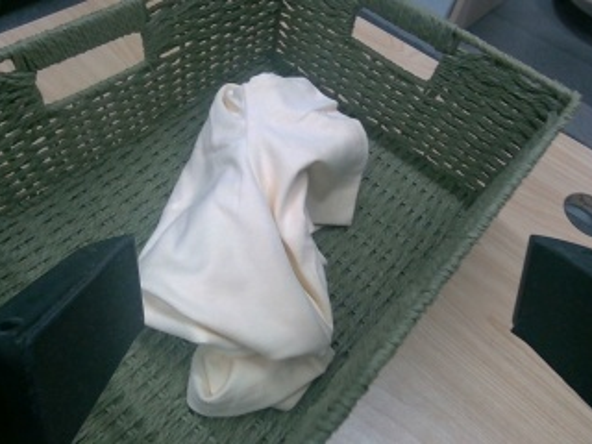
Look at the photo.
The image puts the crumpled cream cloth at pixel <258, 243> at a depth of 9.1 inches.
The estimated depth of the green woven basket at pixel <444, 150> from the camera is 13.5 inches.
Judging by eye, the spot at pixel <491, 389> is 10.6 inches from the camera.
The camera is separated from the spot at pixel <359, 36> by 18.3 inches.
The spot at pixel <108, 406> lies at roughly 9.2 inches from the camera.
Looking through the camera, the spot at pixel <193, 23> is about 12.1 inches away.
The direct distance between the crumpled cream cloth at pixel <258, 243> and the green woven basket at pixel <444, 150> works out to 7.9 inches.
